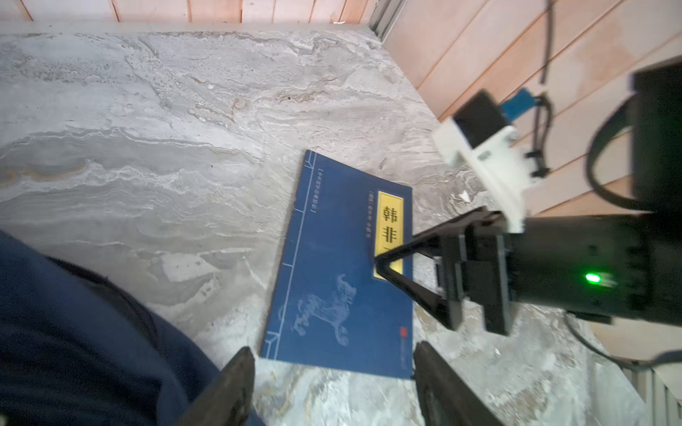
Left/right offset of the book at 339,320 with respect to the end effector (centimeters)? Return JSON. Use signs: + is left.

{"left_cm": -0.6}

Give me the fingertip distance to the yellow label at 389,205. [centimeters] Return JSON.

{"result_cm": 19.8}

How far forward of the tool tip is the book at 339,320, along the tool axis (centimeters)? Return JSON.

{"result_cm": 8.4}

